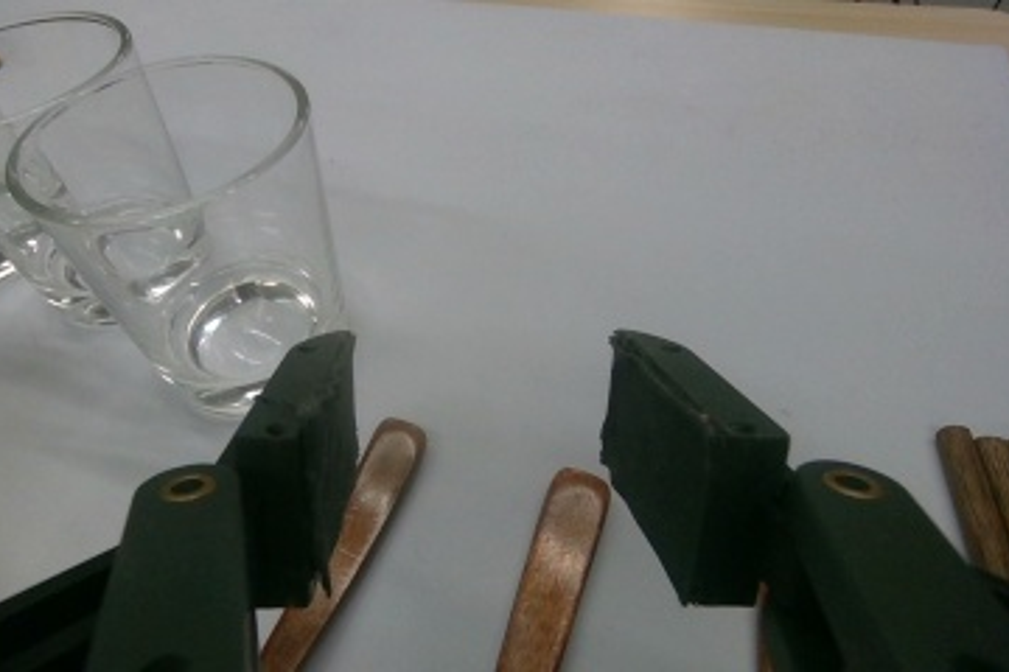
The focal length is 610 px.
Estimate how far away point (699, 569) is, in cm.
7.5
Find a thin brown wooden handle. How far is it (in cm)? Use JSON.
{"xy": [570, 519], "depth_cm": 16.1}
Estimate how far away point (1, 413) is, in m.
0.205
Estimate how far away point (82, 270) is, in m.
0.149
